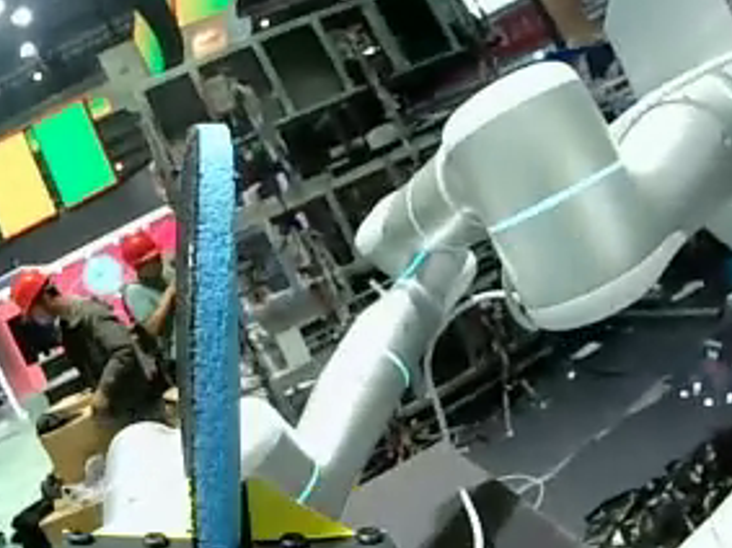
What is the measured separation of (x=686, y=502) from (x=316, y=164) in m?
2.087

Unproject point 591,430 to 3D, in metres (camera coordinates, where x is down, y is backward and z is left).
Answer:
(0.620, -2.059, -0.949)

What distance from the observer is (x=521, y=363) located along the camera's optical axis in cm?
283.2

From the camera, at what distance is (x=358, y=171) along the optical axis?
7.906 ft

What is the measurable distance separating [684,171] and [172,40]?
21.689ft

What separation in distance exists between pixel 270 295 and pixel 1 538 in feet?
9.839

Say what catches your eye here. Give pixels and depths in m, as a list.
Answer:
- insole (210, 314): 0.087 m

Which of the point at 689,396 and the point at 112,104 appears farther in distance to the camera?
the point at 112,104

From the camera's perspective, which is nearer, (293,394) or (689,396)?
(689,396)

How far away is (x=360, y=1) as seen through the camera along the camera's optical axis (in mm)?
2425

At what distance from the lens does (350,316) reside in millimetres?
2479

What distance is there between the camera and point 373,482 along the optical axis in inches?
40.89

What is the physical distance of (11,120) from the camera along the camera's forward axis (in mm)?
6220

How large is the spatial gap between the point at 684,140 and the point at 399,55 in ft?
7.570

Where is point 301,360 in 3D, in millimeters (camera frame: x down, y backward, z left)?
(399, -2499, 294)

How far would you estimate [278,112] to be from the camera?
2.337 meters

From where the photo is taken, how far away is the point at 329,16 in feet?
7.821

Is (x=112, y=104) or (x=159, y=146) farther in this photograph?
(x=112, y=104)
